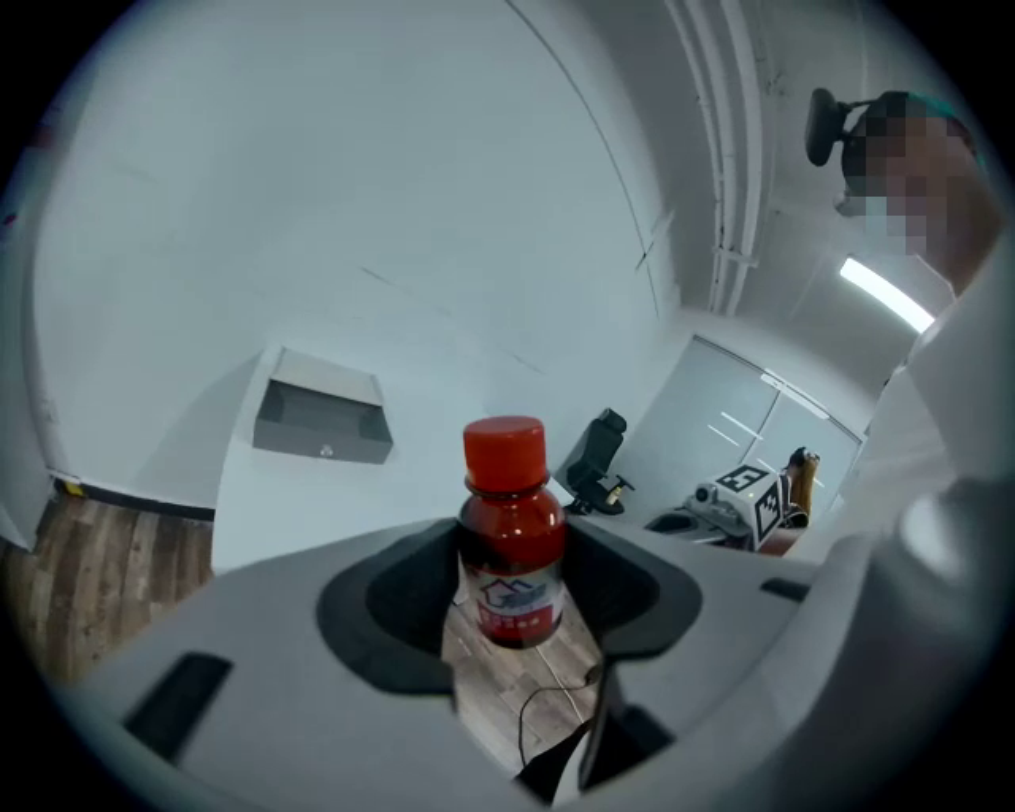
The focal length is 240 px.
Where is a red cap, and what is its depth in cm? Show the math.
Position in the image: (505, 449)
Opposite edges: (465, 457), (544, 451)
Apparent size = sqrt((544 - 465)**2 + (457 - 451)**2) = 79 px
Actual size ~ 3.3 cm
Depth = focal length * actual size / apparent size = 240 * 3.3 / 79 = 10.0 cm
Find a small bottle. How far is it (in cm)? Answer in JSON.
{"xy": [513, 520], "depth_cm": 9.5}
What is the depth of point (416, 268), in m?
0.621
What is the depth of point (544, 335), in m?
1.139
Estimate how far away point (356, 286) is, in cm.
54.2
